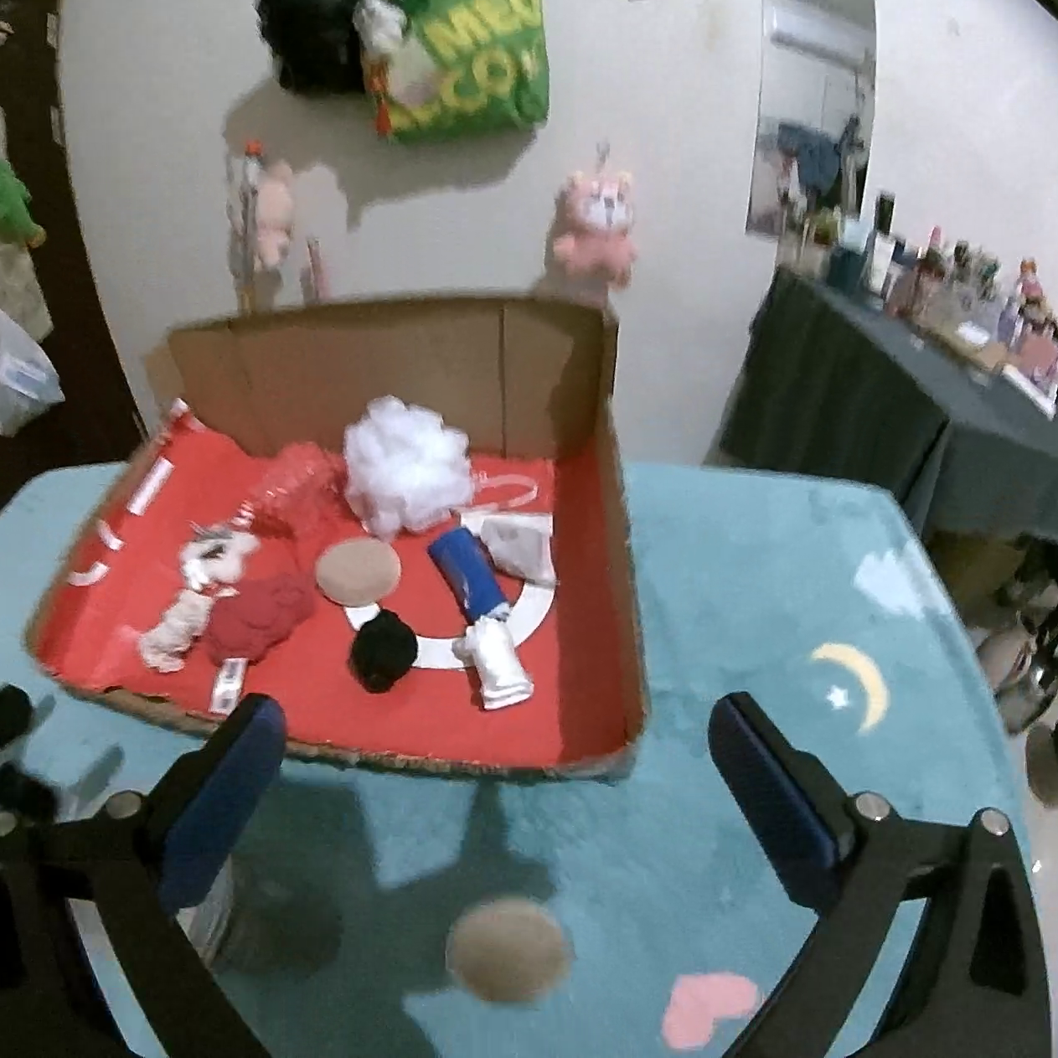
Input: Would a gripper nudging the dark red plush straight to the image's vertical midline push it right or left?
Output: right
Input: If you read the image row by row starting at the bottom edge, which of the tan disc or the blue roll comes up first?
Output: the tan disc
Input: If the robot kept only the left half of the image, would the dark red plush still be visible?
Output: yes
